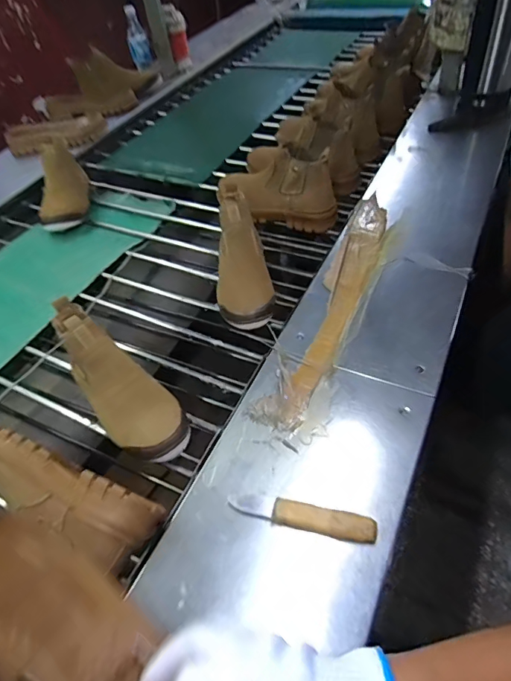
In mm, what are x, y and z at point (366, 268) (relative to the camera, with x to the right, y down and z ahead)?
(189, -124, 762)

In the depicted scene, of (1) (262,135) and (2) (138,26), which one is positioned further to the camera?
(2) (138,26)

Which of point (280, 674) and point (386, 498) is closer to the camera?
point (280, 674)

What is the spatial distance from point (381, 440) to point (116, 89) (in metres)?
1.37

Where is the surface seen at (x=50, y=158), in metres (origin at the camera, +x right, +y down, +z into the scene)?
(-0.467, -0.416, 1.013)

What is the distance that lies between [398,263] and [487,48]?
2.204 ft

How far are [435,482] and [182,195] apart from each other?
3.266ft

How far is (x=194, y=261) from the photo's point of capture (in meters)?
0.90

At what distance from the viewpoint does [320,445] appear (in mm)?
569

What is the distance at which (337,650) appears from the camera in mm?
434

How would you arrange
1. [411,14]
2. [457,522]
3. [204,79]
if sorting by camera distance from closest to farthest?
[457,522] → [411,14] → [204,79]

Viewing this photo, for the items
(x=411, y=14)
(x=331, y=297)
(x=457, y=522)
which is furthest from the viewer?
(x=411, y=14)

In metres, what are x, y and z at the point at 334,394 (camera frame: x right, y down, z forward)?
(0.108, 0.072, 0.616)

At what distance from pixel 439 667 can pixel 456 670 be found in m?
0.01

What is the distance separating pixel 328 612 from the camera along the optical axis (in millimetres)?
455

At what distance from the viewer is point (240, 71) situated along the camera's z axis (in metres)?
1.65

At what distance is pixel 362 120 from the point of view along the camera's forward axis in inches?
40.06

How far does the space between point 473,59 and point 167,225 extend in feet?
2.82

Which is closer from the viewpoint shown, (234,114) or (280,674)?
(280,674)

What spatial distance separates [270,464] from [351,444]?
104 millimetres

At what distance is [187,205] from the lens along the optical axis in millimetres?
1056

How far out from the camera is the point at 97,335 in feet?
2.05

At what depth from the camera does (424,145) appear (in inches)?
41.94
